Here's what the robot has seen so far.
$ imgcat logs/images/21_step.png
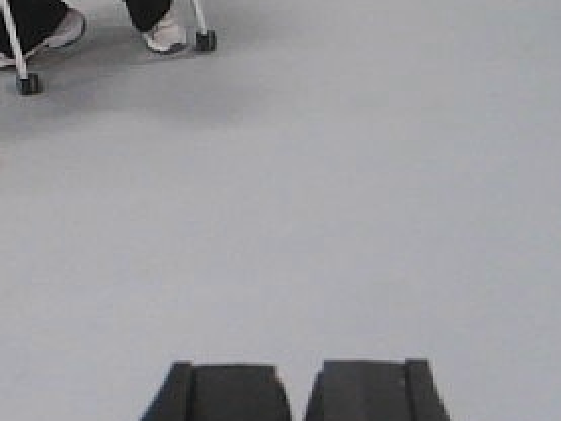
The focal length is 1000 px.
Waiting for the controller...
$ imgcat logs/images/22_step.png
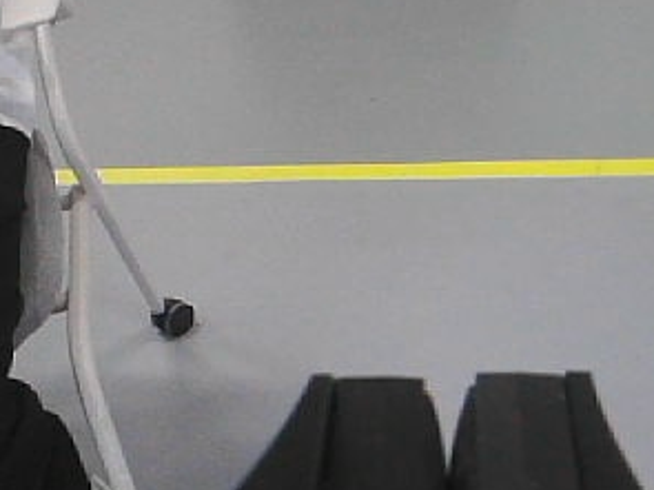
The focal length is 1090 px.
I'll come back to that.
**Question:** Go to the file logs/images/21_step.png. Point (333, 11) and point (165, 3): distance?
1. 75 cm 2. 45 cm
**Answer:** 2

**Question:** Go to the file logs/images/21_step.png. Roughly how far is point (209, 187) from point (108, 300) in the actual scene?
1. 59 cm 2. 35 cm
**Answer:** 2

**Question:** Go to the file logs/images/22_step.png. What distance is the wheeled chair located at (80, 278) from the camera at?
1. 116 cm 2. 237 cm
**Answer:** 1

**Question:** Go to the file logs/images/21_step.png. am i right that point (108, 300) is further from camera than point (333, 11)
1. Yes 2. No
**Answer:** 2

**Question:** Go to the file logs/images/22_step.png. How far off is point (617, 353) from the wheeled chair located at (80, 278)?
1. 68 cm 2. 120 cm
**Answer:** 1

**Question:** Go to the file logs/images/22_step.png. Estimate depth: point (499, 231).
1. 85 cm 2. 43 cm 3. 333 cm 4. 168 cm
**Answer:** 4

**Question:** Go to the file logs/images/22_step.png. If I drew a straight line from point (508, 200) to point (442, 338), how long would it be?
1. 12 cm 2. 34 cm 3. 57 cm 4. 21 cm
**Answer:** 2

